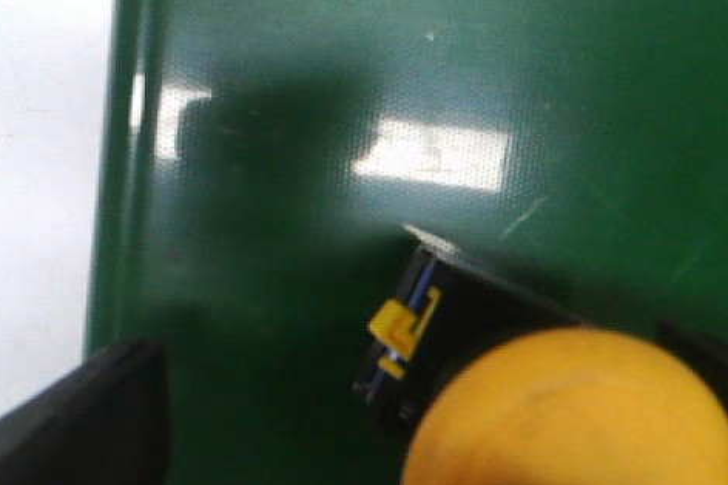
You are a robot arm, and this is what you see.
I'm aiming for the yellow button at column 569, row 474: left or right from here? right
